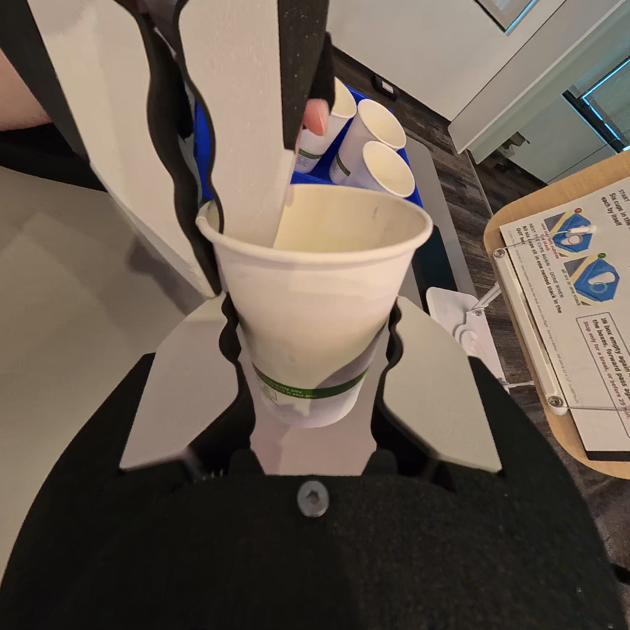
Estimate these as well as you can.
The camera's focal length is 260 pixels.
distance camera the white paper cup @ (306, 300)
[centimetres] A rough figure will do. Tell me briefly.
=> Around 9 cm.
Estimate depth: the wooden board @ (520, 211). [centimetres] A rough figure will do. Tell me briefly.
=> I'd say 36 cm.
Farther one, point (518, 70) or point (363, 361)? Tell me briefly.
=> I think point (518, 70).
I want to know how far point (536, 10) is from the camera. [centimetres] A rough figure will do. Tell me briefly.
=> Somewhere near 218 cm.
depth of point (590, 298)
[centimetres] A rough figure will do. Tell me briefly.
=> Close to 30 cm.
Point (34, 614) and point (253, 212): how much farther off is the second one in centimetres? A rough figure will do. Tell me briefly.
=> My estimate is 5 cm.
Find the depth of point (534, 285). [centimetres] A rough figure will do. Tell me briefly.
=> Close to 33 cm.
